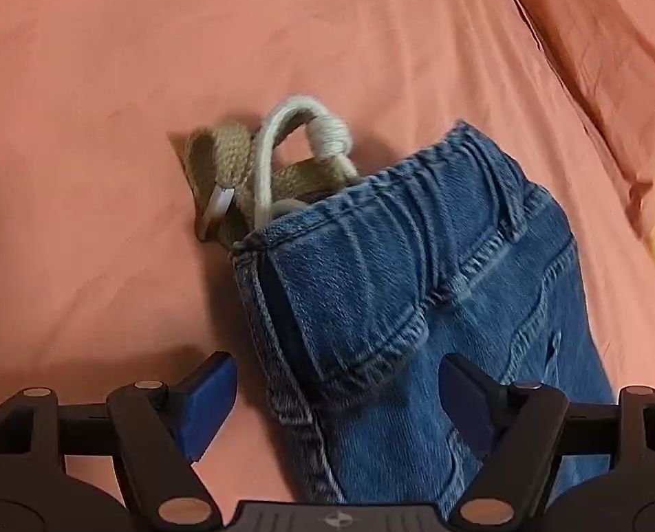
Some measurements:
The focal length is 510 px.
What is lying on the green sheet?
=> The sheet is salmon pink, not green; a folded garment lies on it.
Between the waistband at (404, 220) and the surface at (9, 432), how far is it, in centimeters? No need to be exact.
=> ~14 cm.
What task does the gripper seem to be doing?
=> It seems to be reaching to grasp or handle a folded garment on the fabric surface.
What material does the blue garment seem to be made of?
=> Denim
